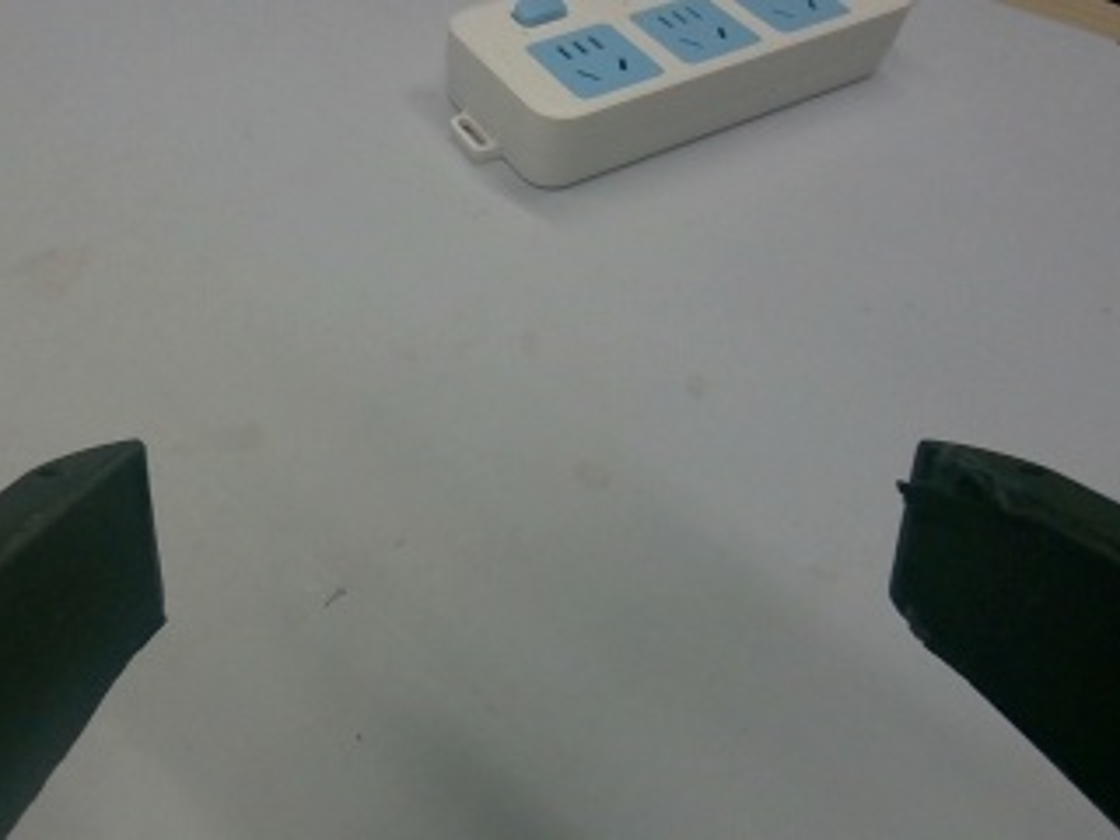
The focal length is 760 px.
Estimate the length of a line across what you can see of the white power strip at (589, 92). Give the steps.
Real size ≈ 13.9 cm
Opposite edges: (449, 92), (820, 92)
Size in pixels = 820 - 449 = 371 px
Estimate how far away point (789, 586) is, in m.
0.179
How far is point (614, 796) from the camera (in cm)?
15.3
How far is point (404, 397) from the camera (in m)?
0.205
